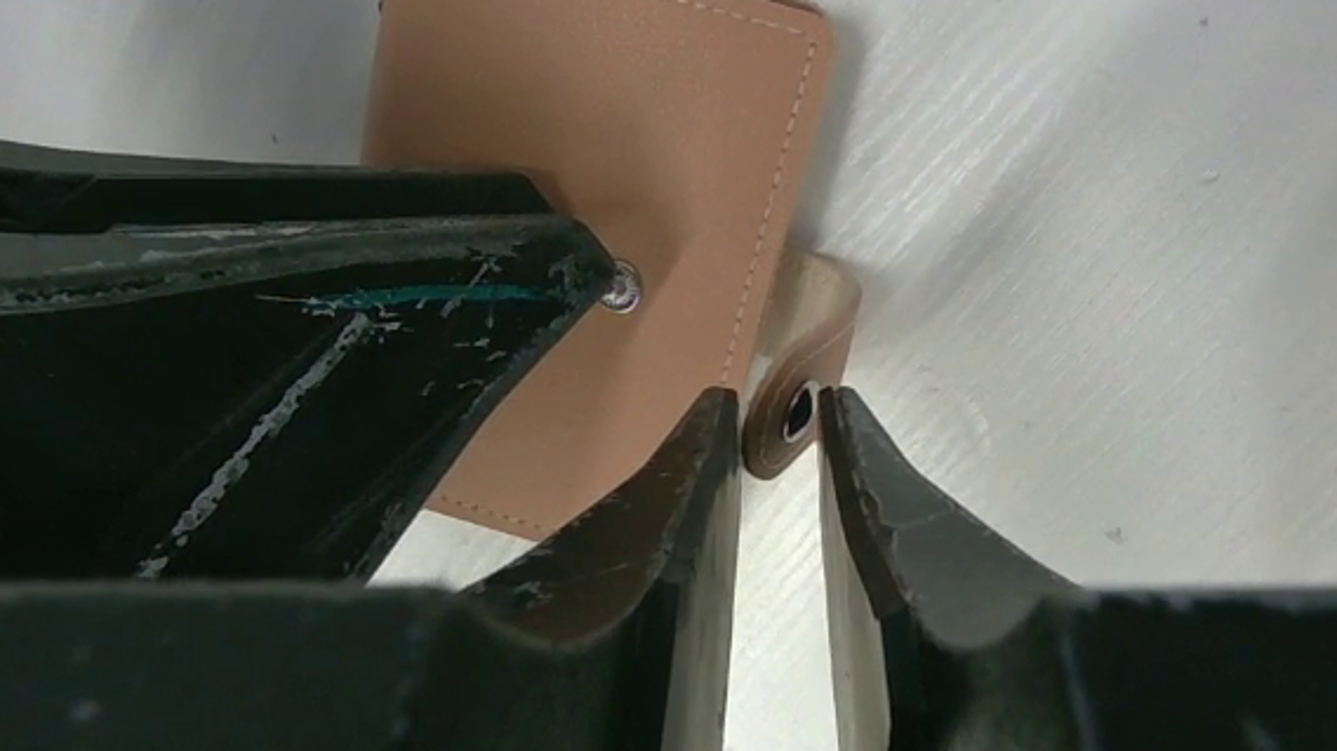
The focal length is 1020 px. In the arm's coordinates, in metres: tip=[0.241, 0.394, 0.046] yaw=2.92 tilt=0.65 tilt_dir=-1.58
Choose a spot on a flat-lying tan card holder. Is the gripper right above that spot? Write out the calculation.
Flat-lying tan card holder: pixel (613, 76)
Where the gripper would land: (781, 389)
Offset right in the picture ≈ -0.030 m
Offset up in the picture ≈ 0.047 m
Picture right, in the arm's axes = (cos(yaw), sin(yaw)) = (cos(2.92), sin(2.92)) = (-0.976, 0.220)
Picture up, in the arm's axes = (-sin(yaw), cos(yaw)) = (-0.220, -0.976)
Move = offset right × picture right + offset up × picture up = -0.030 × (-0.976, 0.220) + 0.047 × (-0.220, -0.976) = (0.019, -0.052) m
New position = tip + move = (0.241, 0.394) + (0.019, -0.052) = (0.260, 0.342) m
Distance to move = √(0.019² + (-0.052)²) = 0.055 m
Lined up (within 0.02 m)? 0.055 ≥ 0.02, so no
